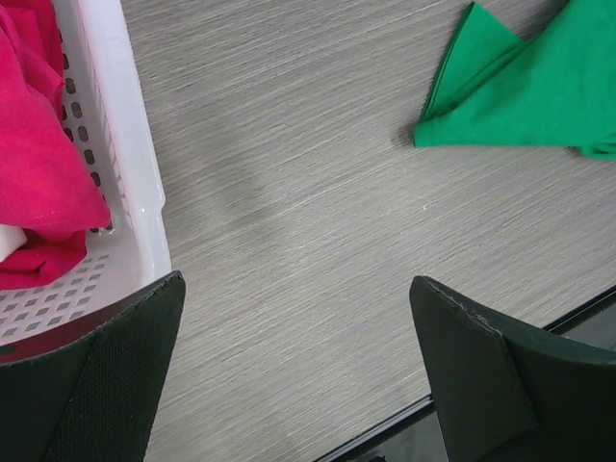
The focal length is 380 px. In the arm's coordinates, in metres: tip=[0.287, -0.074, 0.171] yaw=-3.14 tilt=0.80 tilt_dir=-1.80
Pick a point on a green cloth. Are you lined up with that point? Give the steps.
Green cloth: at (505, 90)
Going straight down, the gripper lands at: (256, 235)
Error right in the picture ≈ 0.202 m
Error up in the picture ≈ 0.118 m
Picture right, in the arm's axes = (cos(yaw), sin(yaw)) = (cos(-3.14), sin(-3.14)) = (-1.000, -0.002)
Picture up, in the arm's axes = (-sin(yaw), cos(yaw)) = (0.002, -1.000)
Move = error right · picture right + error up · picture up = 0.202 · (-1.000, -0.002) + 0.118 · (0.002, -1.000) = (-0.202, -0.118) m
Goal = tip + move = (0.287, -0.074) + (-0.202, -0.118) = (0.085, -0.192) m
Distance to move = √((-0.202)² + (-0.118)²) = 0.234 m
Lined up (within 0.02 m)? 0.234 ≥ 0.02, so no
